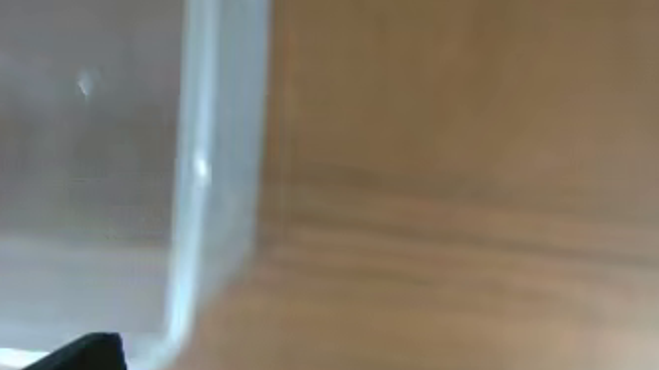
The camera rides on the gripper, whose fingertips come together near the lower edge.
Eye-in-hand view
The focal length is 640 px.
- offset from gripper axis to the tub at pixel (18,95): Left 19.9 cm / down 4.0 cm
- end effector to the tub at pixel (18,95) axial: 21.4 cm
